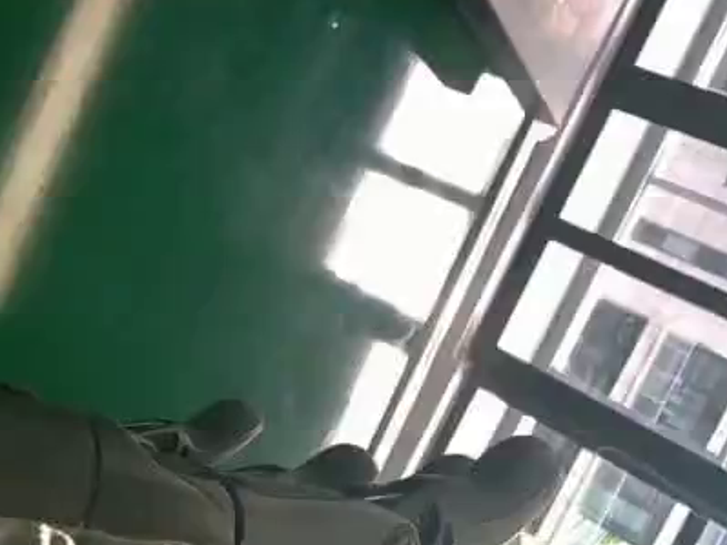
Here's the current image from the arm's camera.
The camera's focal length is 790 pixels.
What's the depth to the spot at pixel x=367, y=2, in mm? 577
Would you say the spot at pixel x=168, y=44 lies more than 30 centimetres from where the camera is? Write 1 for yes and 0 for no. 1
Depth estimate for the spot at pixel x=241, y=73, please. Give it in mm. 501
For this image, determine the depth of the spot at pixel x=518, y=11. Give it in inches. 25.0
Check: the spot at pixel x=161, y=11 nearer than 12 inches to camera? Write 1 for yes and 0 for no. 0
